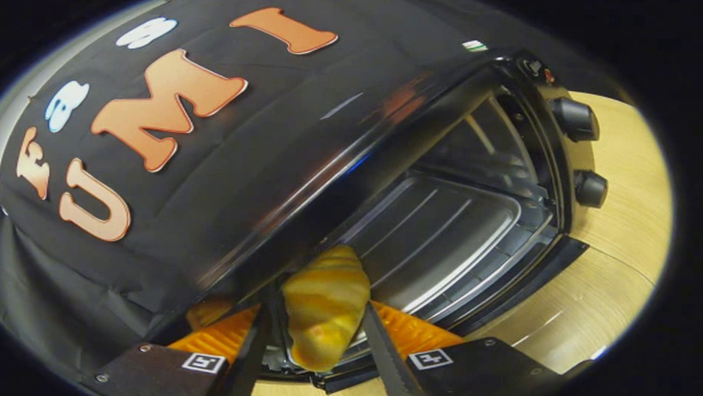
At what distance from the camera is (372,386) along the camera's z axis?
0.17m

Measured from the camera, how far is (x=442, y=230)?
0.18m

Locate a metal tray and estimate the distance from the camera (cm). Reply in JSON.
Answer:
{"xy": [444, 235], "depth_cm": 17.7}

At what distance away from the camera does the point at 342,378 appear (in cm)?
17.3

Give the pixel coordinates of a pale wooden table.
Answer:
[609,274]

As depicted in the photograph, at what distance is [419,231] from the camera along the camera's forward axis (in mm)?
200

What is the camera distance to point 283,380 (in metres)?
0.16

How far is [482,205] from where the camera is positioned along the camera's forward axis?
16.6 centimetres

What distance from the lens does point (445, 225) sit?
0.601ft

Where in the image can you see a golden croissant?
[324,306]

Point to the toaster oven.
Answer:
[399, 168]
